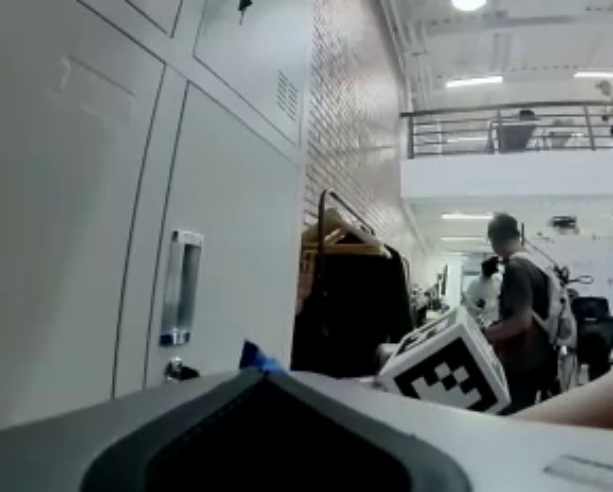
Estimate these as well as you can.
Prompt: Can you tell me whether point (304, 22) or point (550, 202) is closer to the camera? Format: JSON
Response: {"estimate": "point (304, 22)"}

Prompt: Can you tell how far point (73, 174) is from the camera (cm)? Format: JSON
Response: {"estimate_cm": 17.4}

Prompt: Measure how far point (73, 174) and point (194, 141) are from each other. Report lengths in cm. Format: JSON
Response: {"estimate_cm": 13.1}

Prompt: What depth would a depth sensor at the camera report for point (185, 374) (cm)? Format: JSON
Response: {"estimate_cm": 26.4}

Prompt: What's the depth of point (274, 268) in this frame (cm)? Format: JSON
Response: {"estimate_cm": 43.9}

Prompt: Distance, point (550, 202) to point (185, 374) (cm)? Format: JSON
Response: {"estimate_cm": 524.4}

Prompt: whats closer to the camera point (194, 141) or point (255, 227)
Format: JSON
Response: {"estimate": "point (194, 141)"}

